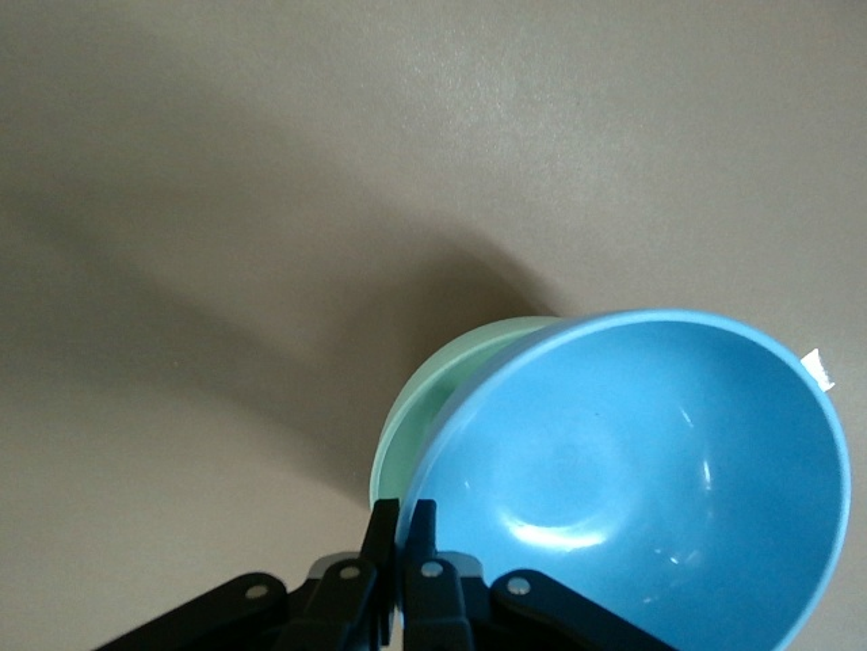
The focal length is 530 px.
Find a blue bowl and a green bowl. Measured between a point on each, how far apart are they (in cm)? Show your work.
Blue bowl: pixel (652, 457), depth ≈ 17.6 cm
Green bowl: pixel (423, 396), depth ≈ 18.4 cm
Gap in the image plane ≈ 8.0 cm
Depth gap = 18.4 − 17.6 = 0.8 cm
Straight-line distance = √(gap in the image plane² + depth gap²) = √(8.0² + 0.8²) = 8.0 cm
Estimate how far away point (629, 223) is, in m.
0.233
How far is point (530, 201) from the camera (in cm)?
22.2
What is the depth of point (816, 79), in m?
0.224
